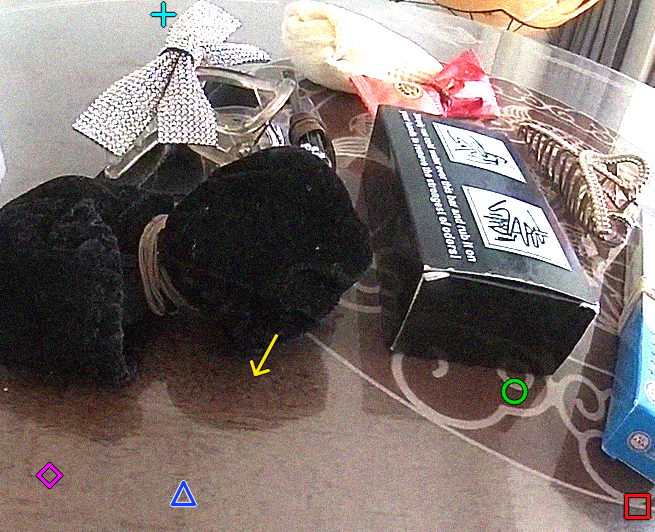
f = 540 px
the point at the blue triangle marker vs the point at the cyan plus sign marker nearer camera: point at the blue triangle marker
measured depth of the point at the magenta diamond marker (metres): 0.109
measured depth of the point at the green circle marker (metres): 0.155
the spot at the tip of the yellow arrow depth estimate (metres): 0.144
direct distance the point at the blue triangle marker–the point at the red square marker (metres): 0.134
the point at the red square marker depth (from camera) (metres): 0.134
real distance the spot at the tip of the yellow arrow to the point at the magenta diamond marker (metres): 0.061
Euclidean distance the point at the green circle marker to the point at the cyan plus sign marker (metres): 0.386
